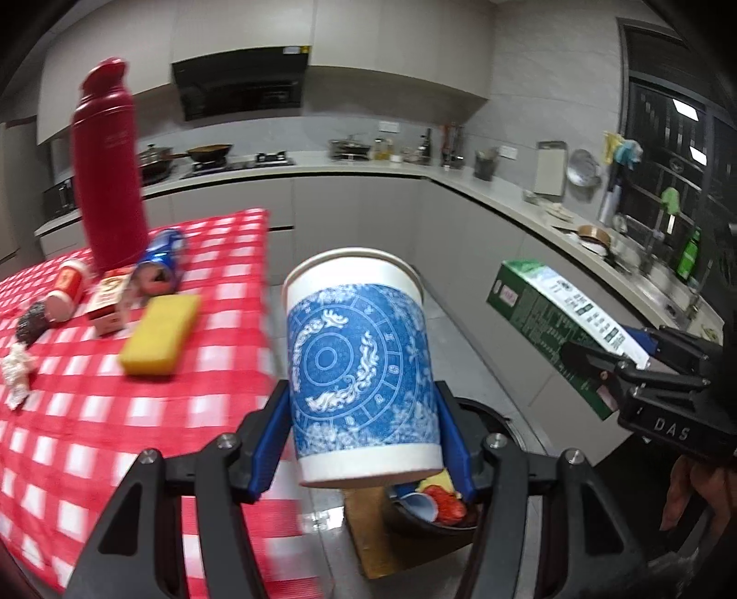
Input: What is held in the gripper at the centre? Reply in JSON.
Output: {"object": "paper cup"}
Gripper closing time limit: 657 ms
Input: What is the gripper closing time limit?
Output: 657 ms
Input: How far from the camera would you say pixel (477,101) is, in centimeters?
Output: The depth is 161.9 cm.
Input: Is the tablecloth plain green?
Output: No, it's red and white checked
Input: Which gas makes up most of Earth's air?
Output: Nitrogen
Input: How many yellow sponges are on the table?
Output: One
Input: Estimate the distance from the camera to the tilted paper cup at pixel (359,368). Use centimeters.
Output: Looks like 8.8 cm.
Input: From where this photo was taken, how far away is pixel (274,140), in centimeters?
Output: I'd estimate 173.0 cm.
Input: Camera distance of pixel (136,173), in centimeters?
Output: Maybe 31.3 cm.
